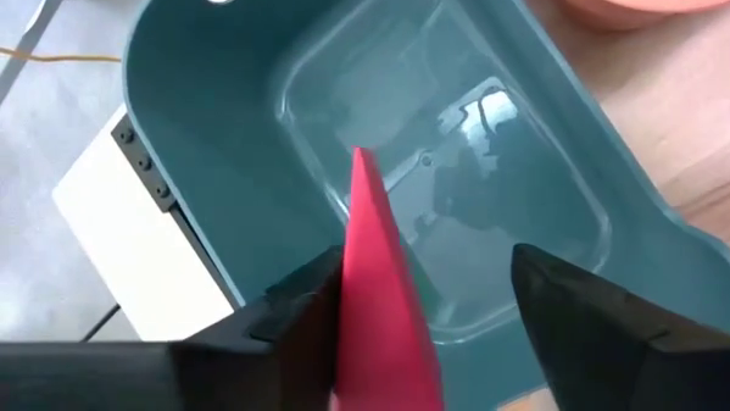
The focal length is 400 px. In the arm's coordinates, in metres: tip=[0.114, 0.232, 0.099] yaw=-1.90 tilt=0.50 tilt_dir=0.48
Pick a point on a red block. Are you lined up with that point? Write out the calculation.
Red block: at (367, 253)
Going straight down, the gripper lands at: (430, 263)
Offset right in the image ≈ -0.006 m
Offset up in the image ≈ 0.006 m
Image right, in the arm's axes = (cos(yaw), sin(yaw)) = (cos(-1.90), sin(-1.90)) = (-0.323, -0.946)
Image up, in the arm's axes = (-sin(yaw), cos(yaw)) = (0.946, -0.323)
Move = offset right · image right + offset up · image up = -0.006 · (-0.323, -0.946) + 0.006 · (0.946, -0.323) = (0.008, 0.004) m
Goal = tip + move = (0.114, 0.232) + (0.008, 0.004) = (0.122, 0.236) m
Length of the move = √(0.008² + 0.004²) = 0.009 m
Lined up (within 0.02 m)? 0.009 < 0.02, so yes
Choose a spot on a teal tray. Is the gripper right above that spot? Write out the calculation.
Teal tray: at (184, 118)
Going straight down, the gripper lands at: (430, 263)
Offset right in the image ≈ -0.115 m
Offset up in the image ≈ 0.051 m
Image right, in the arm's axes = (cos(yaw), sin(yaw)) = (cos(-1.90), sin(-1.90)) = (-0.323, -0.946)
Image up, in the arm's axes = (-sin(yaw), cos(yaw)) = (0.946, -0.323)
Move = offset right · image right + offset up · image up = -0.115 · (-0.323, -0.946) + 0.051 · (0.946, -0.323) = (0.085, 0.092) m
Goal = tip + move = (0.114, 0.232) + (0.085, 0.092) = (0.199, 0.324) m
Length of the move = √(0.085² + 0.092²) = 0.125 m
Lined up (within 0.02 m)? 0.125 ≥ 0.02, so no
